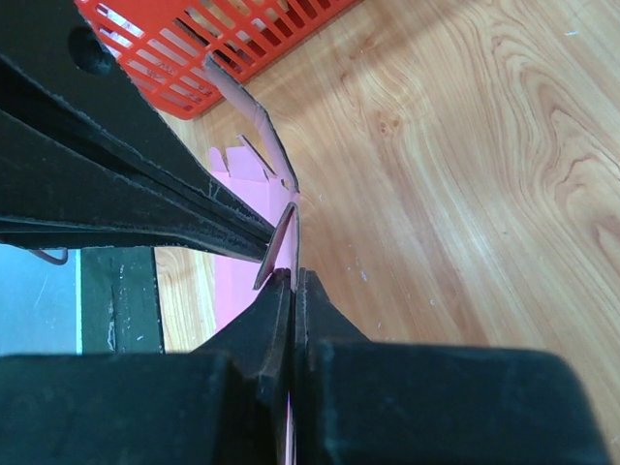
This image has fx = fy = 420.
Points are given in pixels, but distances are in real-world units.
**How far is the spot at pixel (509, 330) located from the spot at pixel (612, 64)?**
Around 18.2 centimeters, point to point.

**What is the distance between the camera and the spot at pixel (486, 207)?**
Maybe 28.3 centimeters.

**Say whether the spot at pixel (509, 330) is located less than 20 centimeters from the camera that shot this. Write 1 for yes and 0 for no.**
0

